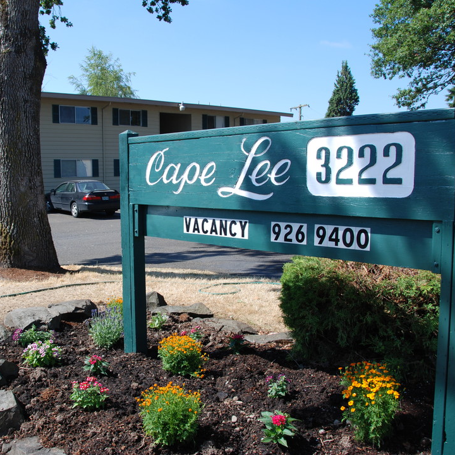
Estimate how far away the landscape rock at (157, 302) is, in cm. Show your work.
Opposite edges: (146, 304), (167, 304)
Physical size ≈ 24.8 cm
Size in the image = 167 − 146 = 21 px
Focal length ≈ 510 px
Distance = focal length × physical size ÷ size in the image = 510 × 24.8 ÷ 21 = 602.3 cm
